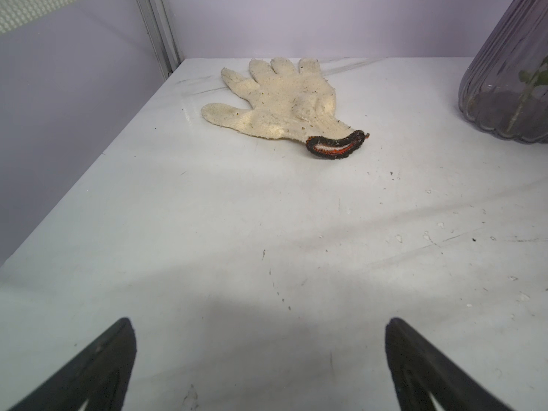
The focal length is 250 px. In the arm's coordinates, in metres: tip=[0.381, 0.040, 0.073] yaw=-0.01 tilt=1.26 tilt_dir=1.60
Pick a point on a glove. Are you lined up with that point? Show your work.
Glove: at (290, 98)
Going straight down, the gripper lands at: (275, 369)
Error right in the image ≈ 0.027 m
Error up in the image ≈ 0.250 m
Image right, in the arm's axes = (cos(yaw), sin(yaw)) = (cos(-0.01), sin(-0.01)) = (1.000, -0.010)
Image up, in the arm's axes = (-sin(yaw), cos(yaw)) = (0.010, 1.000)
Move = error right × image right + error up × image up = 0.027 × (1.000, -0.010) + 0.250 × (0.010, 1.000) = (0.029, 0.250) m
Goal = tip + move = (0.381, 0.040) + (0.029, 0.250) = (0.410, 0.290) m
Length of the move = √(0.029² + 0.250²) = 0.252 m
Lined up (within 0.02 m)? 0.252 ≥ 0.02, so no
